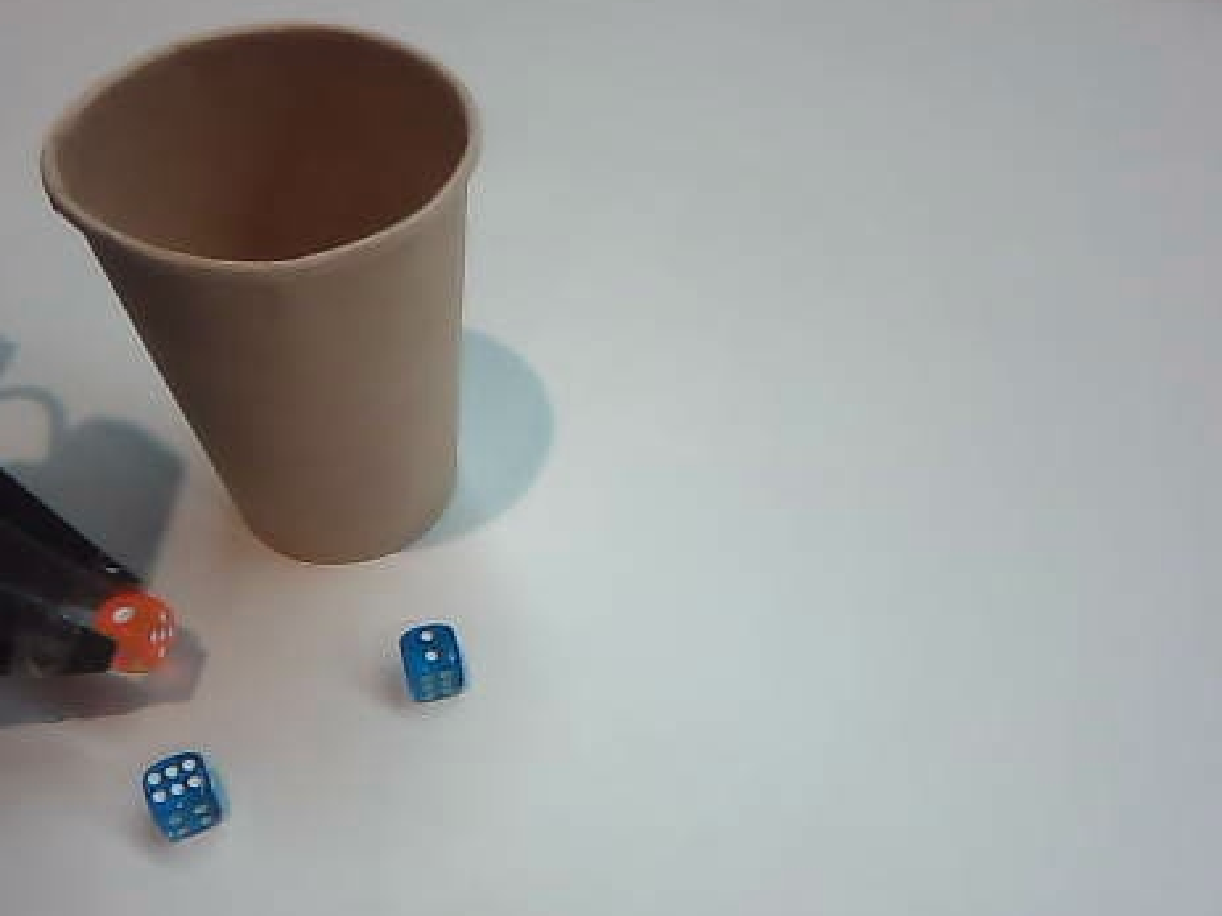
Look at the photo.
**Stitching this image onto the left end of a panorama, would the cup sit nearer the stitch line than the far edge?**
no

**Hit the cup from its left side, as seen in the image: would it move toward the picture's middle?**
yes

